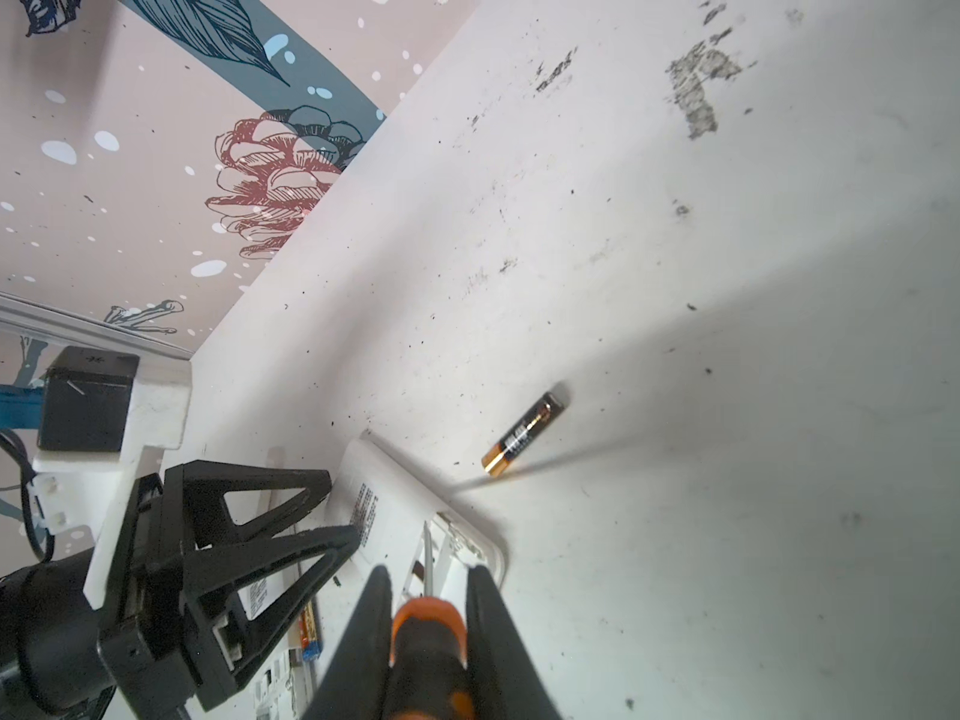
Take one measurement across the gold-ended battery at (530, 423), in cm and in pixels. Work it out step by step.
True size ~ 4.6 cm
Opposite edges: (485, 471), (556, 398)
Size in the image = sqrt((556 - 485)**2 + (471 - 398)**2) = 102 px
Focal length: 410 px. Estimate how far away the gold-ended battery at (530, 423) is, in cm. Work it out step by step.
Depth = focal length * true size / size in the image = 410 * 4.6 / 102 = 18.5 cm
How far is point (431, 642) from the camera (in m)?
0.069
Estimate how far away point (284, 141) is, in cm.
46.4
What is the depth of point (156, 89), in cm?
41.5
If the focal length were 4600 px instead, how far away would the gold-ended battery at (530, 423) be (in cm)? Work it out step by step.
Depth = focal length * true size / size in the image = 4600 * 4.6 / 102 = 207.5 cm
